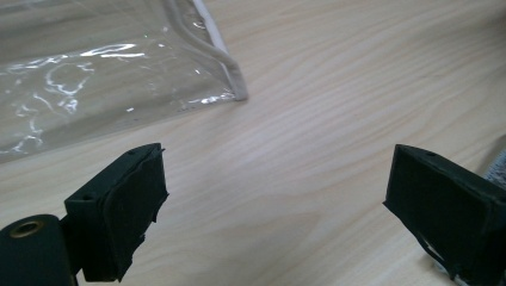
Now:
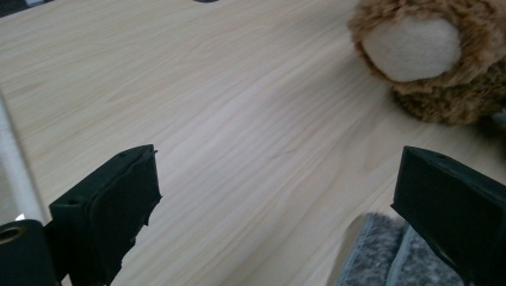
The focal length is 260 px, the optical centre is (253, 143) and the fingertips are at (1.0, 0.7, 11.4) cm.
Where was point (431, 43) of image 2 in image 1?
out of view
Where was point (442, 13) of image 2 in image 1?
out of view
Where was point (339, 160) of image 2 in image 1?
[486, 90]
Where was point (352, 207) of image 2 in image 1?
[498, 127]
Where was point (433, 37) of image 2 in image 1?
out of view
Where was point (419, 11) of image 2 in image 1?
out of view
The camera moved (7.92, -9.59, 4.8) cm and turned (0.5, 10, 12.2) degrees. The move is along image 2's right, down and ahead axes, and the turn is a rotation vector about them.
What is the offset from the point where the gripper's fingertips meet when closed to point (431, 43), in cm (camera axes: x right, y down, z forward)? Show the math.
Same point in image 1: out of view, so can't triangulate
Estimated depth: about 17.0 cm
Right of the camera: about 11.8 cm
Down from the camera: about -6.6 cm
From the fingertips = (right, down, depth) - fingertips = (11.8, -6.6, 17.0) - (1.0, 0.7, 11.4) = (10.8, -7.3, 5.6) cm
Between the fingers? no
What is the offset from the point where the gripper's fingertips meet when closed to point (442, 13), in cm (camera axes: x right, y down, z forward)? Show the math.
Same point in image 1: out of view, so can't triangulate
Estimated depth: about 16.2 cm
Right of the camera: about 11.9 cm
Down from the camera: about -8.2 cm
From the fingertips = (right, down, depth) - fingertips = (11.9, -8.2, 16.2) - (1.0, 0.7, 11.4) = (10.9, -8.9, 4.8) cm
Between the fingers? no
